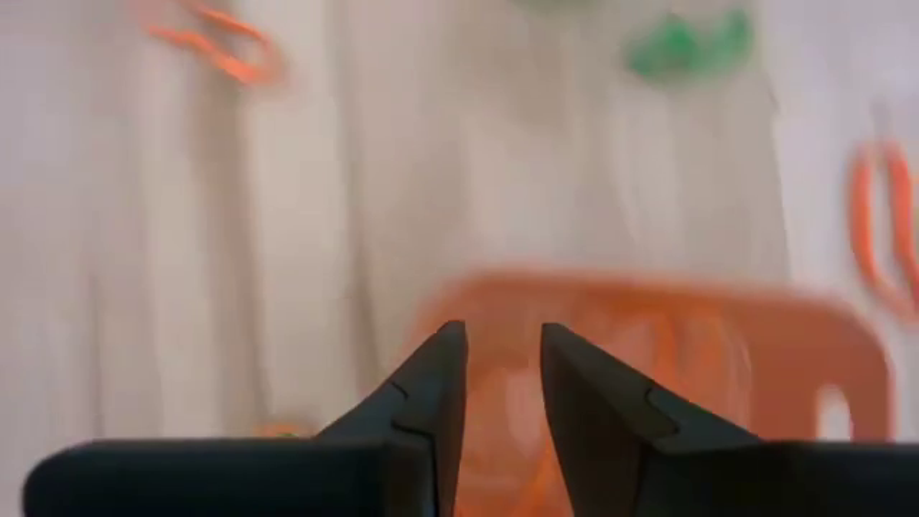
* **finger alignment to the orange basket seen at [744, 351]:** Right 11.3 centimetres, down 5.2 centimetres.
* **jaw tips to the orange basket seen at [744, 351] forward along the tool axis:** 7.9 centimetres.
